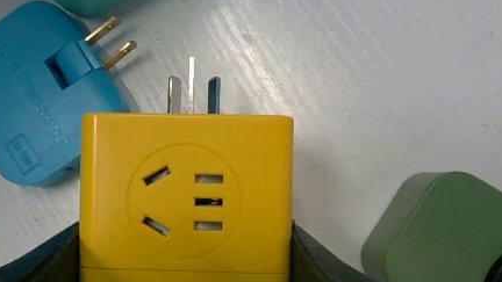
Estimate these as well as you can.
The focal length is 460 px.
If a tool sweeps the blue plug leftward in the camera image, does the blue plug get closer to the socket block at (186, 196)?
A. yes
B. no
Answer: B
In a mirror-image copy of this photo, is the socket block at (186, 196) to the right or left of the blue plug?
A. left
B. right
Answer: A
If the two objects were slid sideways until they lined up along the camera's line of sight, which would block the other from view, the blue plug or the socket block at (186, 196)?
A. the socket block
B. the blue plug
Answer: A
